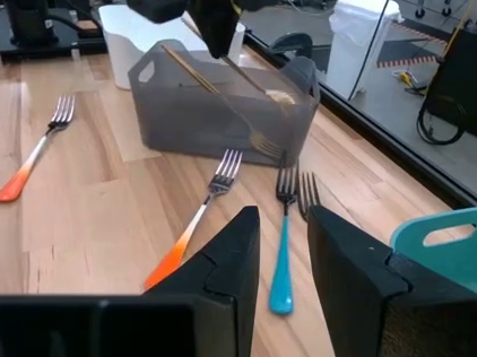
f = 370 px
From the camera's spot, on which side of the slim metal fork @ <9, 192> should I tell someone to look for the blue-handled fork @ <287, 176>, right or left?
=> right
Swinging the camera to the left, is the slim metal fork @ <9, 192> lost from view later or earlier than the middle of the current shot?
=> later
